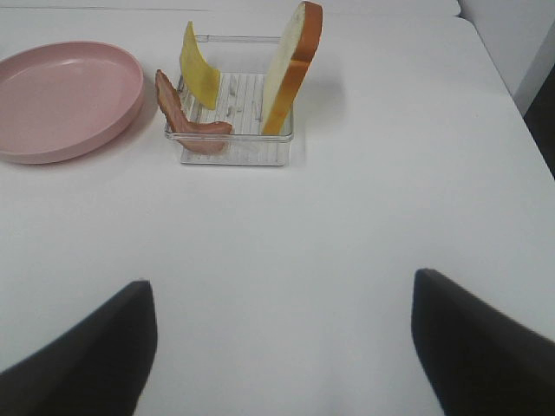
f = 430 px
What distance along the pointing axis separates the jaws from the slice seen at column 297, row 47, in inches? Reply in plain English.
For the fingertips to be even with the slice seen at column 297, row 47, the arm must advance 13.5 in.
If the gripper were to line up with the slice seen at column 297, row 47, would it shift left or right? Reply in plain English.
To line up with the slice seen at column 297, row 47, the gripper must shift right.
